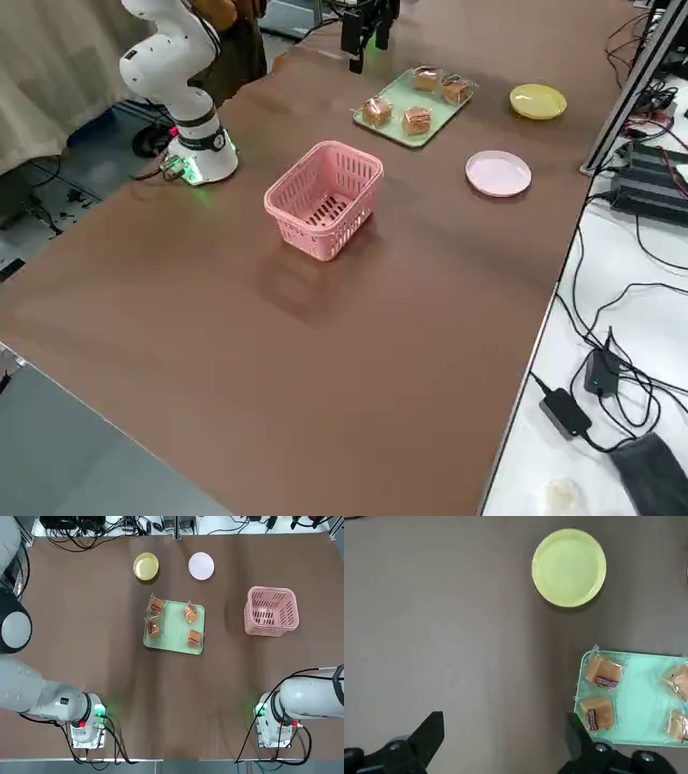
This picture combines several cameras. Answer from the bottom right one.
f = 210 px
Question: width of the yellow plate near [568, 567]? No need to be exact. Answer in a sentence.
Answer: The true width of the yellow plate near [568, 567] is 19cm.

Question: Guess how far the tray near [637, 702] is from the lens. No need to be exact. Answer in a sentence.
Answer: From the lens, the tray near [637, 702] is about 58cm away.

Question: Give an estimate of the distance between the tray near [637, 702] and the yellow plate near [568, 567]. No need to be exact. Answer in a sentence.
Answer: The estimated distance from the yellow plate near [568, 567] to the tray near [637, 702] is 42cm.

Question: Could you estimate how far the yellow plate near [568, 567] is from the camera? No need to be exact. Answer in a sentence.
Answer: The camera is separated from the yellow plate near [568, 567] by 52cm.

